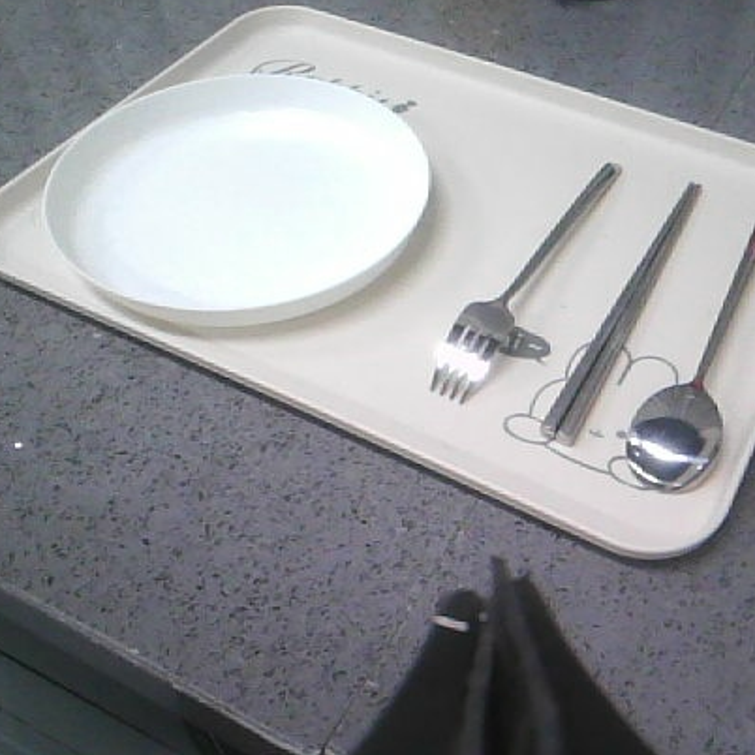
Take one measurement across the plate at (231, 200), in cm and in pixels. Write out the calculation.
Physical size: about 18.3 cm
Opposite edges: (44, 200), (425, 200)
Size in the image = 425 - 44 = 381 px
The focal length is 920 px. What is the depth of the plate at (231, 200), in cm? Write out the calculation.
Distance = focal length * physical size / size in the image = 920 * 18.3 / 381 = 44.2 cm
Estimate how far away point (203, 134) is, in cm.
50.5
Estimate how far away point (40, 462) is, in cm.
37.3
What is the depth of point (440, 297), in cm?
43.5
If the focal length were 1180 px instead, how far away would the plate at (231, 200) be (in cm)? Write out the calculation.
Distance = focal length * physical size / size in the image = 1180 * 18.3 / 381 = 56.7 cm
